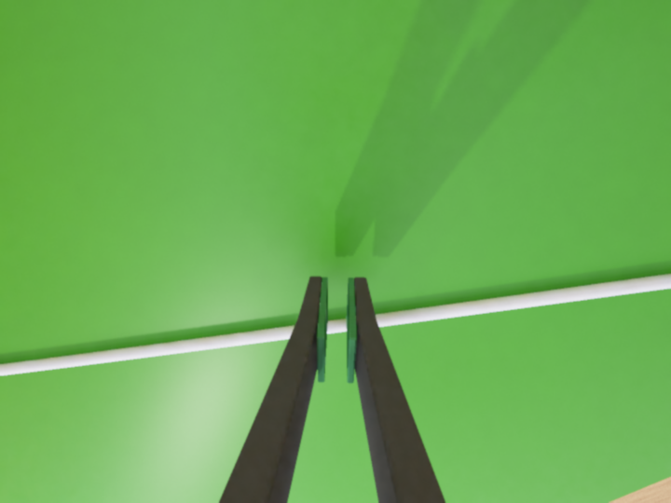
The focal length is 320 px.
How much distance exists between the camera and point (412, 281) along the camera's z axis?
0.465 ft

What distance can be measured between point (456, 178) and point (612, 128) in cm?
5.0

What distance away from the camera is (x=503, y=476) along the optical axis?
245mm

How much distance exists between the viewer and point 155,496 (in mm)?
272

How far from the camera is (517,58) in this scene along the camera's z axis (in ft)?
0.312

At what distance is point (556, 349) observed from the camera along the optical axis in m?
0.166

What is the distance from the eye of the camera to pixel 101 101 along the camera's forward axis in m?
0.103

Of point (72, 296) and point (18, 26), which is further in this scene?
point (72, 296)

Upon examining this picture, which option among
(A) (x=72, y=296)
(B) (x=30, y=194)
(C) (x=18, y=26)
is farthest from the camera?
(A) (x=72, y=296)

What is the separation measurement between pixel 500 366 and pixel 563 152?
11.5 centimetres

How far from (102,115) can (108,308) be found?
0.300 ft

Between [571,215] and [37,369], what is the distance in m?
0.261

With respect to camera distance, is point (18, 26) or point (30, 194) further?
point (30, 194)

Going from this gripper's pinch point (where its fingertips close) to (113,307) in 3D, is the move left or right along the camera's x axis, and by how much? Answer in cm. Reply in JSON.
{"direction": "left", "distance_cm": 10.6}

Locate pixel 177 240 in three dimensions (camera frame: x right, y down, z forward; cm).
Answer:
(-6.4, -0.4, 13.1)

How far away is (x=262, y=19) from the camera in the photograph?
0.090 m

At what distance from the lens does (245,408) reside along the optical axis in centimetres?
19.8

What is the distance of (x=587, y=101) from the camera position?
0.101 metres

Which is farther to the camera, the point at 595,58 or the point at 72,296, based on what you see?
the point at 72,296

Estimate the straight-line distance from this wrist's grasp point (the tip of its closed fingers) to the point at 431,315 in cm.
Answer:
4.6

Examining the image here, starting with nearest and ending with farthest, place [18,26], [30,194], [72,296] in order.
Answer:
[18,26] < [30,194] < [72,296]

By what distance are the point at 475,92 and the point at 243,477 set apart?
11.8cm

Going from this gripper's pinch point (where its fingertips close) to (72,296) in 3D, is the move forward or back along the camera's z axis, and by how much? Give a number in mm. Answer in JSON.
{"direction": "forward", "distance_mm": 19}

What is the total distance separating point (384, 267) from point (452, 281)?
31 mm

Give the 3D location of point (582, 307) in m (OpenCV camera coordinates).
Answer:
(0.114, 0.026, 0.149)

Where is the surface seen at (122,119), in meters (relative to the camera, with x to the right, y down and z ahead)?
(-0.070, -0.043, 0.106)

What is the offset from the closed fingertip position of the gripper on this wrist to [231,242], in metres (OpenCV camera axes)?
(-0.043, -0.022, 0.002)
